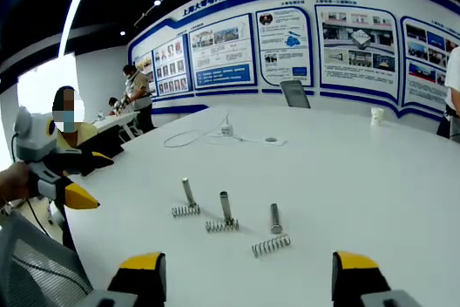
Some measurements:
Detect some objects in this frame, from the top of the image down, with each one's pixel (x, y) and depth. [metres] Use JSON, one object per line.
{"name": "gray mesh chair", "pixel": [295, 96], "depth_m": 1.387}
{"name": "white paper cup", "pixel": [377, 113], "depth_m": 0.687}
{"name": "white charger", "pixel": [226, 129], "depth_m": 0.634}
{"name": "metal pin", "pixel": [223, 195], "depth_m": 0.258}
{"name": "metal spring", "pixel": [193, 209], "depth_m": 0.318}
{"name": "metal spring", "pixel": [218, 226], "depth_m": 0.275}
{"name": "metal spring", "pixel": [270, 246], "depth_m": 0.239}

